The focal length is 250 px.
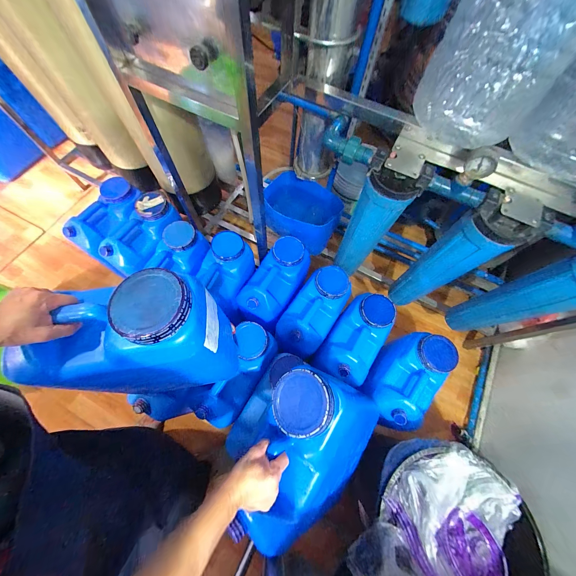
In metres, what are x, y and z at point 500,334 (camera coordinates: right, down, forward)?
(0.937, 0.206, 1.086)

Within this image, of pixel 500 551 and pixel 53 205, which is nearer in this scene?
pixel 500 551

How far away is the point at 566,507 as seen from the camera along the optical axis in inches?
28.14

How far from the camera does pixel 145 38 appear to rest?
49.9 centimetres

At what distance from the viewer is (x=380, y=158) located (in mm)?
553

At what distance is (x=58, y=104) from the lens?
1035 millimetres

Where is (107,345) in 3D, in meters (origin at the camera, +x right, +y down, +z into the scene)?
(-0.288, 0.091, 0.393)

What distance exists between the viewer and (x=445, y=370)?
0.793 metres

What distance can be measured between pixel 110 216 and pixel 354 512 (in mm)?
1559

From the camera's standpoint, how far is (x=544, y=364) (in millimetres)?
969

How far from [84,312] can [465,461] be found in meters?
0.872

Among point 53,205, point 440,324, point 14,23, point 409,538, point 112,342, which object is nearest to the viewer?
point 112,342

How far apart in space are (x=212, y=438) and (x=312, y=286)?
78.3 centimetres

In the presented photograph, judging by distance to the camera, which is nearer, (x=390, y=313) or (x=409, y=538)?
(x=409, y=538)

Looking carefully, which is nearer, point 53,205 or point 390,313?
point 390,313

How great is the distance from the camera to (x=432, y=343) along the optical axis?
82.8 cm

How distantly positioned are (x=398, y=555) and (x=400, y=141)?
3.006 ft

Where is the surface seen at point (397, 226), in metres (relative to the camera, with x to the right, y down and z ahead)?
(0.701, -0.389, 1.573)

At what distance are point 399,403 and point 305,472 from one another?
0.426 m

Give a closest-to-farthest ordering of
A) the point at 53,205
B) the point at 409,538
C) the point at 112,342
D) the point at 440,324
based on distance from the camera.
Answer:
the point at 112,342 < the point at 409,538 < the point at 440,324 < the point at 53,205

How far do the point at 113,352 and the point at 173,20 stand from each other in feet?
2.020

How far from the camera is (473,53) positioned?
40.9 cm

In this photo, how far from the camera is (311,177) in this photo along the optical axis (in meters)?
0.891
